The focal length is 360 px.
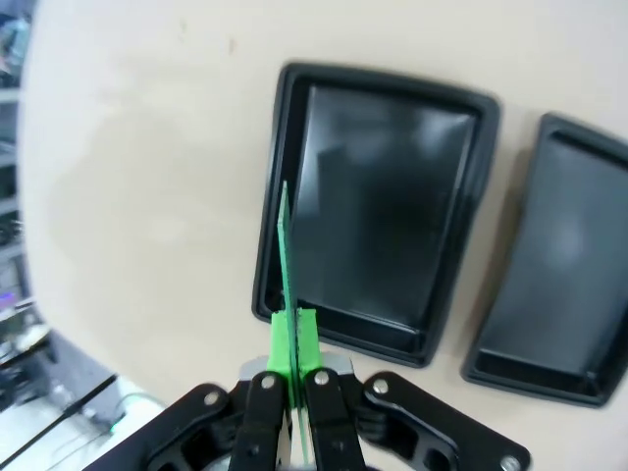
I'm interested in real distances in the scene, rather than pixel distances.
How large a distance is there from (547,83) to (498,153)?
2.45 inches

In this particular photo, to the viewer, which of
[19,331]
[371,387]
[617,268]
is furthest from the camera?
[19,331]

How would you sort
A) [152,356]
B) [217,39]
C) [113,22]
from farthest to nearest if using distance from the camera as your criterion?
[152,356], [113,22], [217,39]

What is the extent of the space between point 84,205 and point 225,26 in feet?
0.829

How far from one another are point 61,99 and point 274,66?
11.34 inches

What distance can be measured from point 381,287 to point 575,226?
0.494ft

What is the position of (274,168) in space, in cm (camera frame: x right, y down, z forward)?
(-2.7, -5.0, 22.8)

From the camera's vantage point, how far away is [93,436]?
2.217m

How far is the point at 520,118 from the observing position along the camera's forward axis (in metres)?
0.198

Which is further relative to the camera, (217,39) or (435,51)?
(217,39)

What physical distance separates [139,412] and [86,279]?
1.239 ft

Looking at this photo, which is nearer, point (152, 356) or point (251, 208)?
point (251, 208)

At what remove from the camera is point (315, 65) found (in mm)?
203

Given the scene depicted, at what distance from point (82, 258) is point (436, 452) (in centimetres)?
43.0

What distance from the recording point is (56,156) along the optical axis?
1.135 feet

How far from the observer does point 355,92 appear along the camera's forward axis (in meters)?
0.225

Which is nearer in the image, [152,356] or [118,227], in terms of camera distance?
[118,227]

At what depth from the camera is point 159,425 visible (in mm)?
82

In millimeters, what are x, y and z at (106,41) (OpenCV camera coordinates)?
(-219, -212, 283)

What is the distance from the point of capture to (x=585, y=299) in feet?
0.682

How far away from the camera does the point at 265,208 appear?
234 millimetres

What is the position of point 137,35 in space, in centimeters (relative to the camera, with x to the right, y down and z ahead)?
(-17.0, -20.0, 27.0)

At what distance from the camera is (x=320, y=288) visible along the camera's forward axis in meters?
0.274
